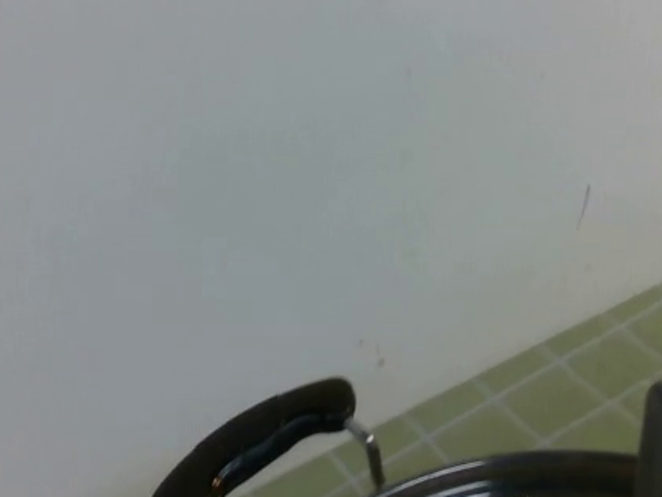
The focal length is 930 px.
Prompt: For point (313, 77) and point (631, 407), which is farther from the camera?
[A] point (313, 77)
[B] point (631, 407)
Response: [B] point (631, 407)

Prompt: Who is nearer to the camera, point (234, 139) or point (633, 212)?
[A] point (234, 139)
[B] point (633, 212)
Response: [A] point (234, 139)

Prompt: From the camera's point of view, which is nearer: point (503, 256) or point (30, 75)?
[A] point (503, 256)
[B] point (30, 75)
Response: [B] point (30, 75)

Prompt: Need depth of point (616, 47) from the camera.
[A] 181mm
[B] 307mm
[C] 522mm
[D] 107mm
Response: [C] 522mm

Prompt: In the actual world, point (313, 77) is how far from point (234, 139)?
[A] 25mm
[B] 49mm
Response: [B] 49mm

